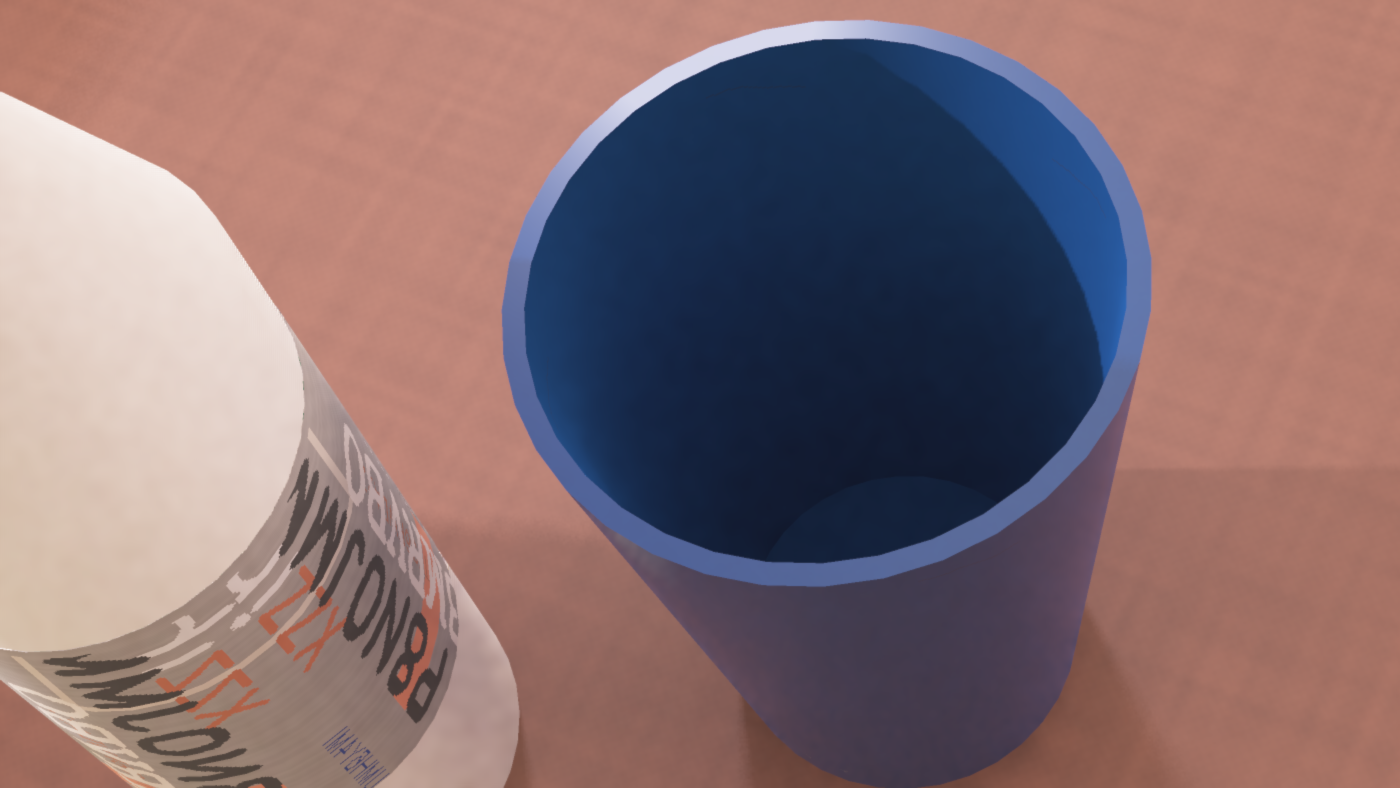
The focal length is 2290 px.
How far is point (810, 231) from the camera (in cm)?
34.2
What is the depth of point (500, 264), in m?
0.438
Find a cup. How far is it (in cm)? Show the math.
Position in the image: (844, 376)
Edge pixels: (738, 691), (889, 23)
Span in pixels = sqrt((889 - 738)^2 + (691 - 23)^2) = 685 px
Real span ≈ 10.1 cm
Depth = focal length * real span / span in pixels = 2290 * 10.1 / 685 = 33.8 cm
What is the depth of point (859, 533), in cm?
39.4
